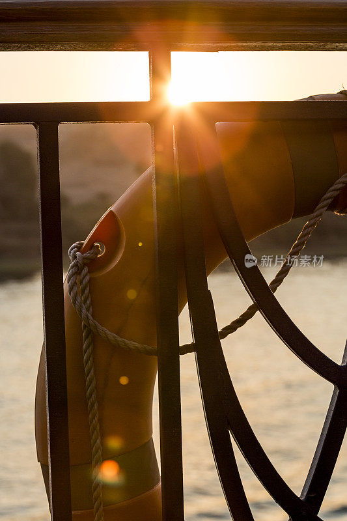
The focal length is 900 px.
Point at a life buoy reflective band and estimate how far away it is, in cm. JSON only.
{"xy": [114, 478], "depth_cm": 95.3}
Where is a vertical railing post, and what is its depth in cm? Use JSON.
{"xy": [166, 290], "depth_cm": 85.2}
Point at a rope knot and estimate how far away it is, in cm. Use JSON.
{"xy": [84, 256], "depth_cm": 91.8}
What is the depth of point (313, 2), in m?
0.831
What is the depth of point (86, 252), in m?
0.925
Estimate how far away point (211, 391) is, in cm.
83.9
